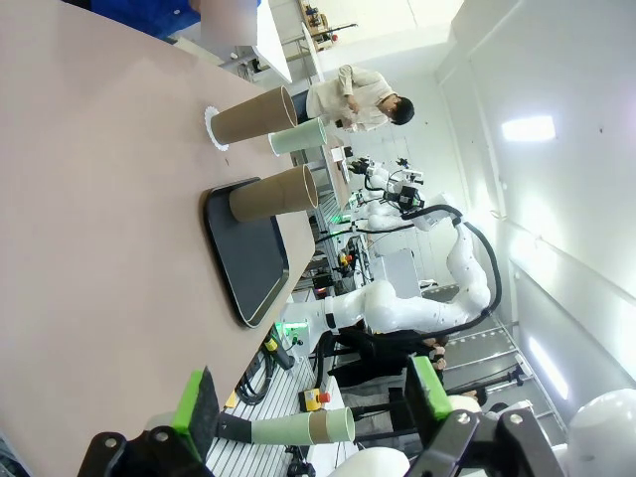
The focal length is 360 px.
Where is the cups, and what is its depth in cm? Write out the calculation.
Location: (273, 194)
Endpoints: (267, 178), (277, 213)
Span in the image = √((277 − 267)² + (213 − 178)²) = 36 px
True span ≈ 6.8 cm
Depth = focal length × true span ÷ span in the image = 360 × 6.8 ÷ 36 = 68.0 cm
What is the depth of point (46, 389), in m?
0.225
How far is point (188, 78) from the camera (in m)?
0.607
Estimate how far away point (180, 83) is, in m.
0.573
